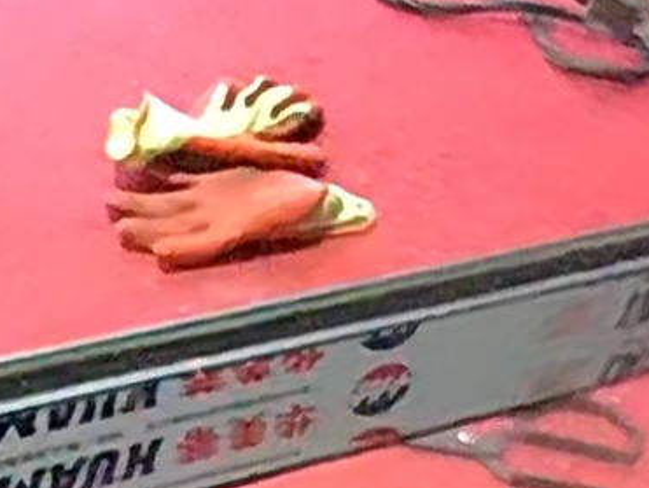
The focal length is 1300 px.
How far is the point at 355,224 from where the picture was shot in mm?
1188

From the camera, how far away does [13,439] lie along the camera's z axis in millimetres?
389

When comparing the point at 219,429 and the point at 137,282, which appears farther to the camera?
the point at 137,282

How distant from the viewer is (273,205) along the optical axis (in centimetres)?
114.6

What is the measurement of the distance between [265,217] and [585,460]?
0.344 metres

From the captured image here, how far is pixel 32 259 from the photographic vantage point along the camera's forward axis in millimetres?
1115

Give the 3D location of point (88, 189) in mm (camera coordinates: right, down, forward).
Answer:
(-215, -50, 1173)

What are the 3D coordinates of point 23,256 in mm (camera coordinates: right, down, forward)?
(-263, 10, 1121)

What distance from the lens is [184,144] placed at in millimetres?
1182

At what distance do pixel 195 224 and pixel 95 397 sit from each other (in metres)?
0.741

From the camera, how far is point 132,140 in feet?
3.839

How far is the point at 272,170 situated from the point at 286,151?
0.080 ft

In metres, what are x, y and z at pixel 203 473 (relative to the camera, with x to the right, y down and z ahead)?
(-0.041, 0.077, 0.434)

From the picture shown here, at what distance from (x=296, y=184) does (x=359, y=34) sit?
0.448 m

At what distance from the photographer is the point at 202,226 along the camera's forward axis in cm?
112.9

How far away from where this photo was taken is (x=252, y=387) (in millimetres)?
422

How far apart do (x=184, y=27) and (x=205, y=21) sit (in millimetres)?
29

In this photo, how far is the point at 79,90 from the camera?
1.338 metres

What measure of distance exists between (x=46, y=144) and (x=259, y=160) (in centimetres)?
22.1
